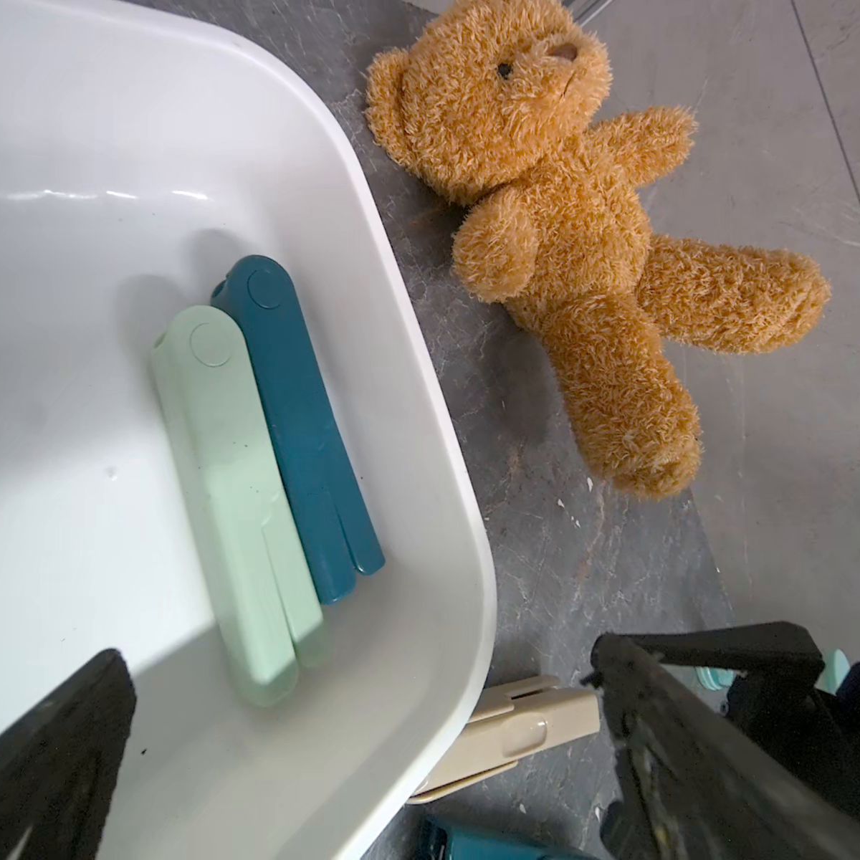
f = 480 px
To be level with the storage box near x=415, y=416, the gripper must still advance 4.1 in.
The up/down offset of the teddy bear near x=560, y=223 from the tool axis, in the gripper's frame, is 2.0 in up.
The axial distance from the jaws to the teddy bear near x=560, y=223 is 9.8 in.
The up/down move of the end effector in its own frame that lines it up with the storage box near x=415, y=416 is 0.1 in up.
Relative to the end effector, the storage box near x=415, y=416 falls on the right.
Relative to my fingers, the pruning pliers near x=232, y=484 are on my left.
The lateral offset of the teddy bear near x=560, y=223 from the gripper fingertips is 4.6 in right.
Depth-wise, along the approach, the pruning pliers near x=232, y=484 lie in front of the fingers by 3.3 in.
